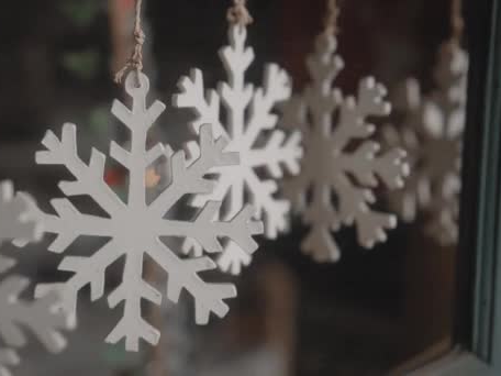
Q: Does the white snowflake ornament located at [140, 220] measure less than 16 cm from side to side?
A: Yep.
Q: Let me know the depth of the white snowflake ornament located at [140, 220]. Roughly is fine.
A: 46 cm.
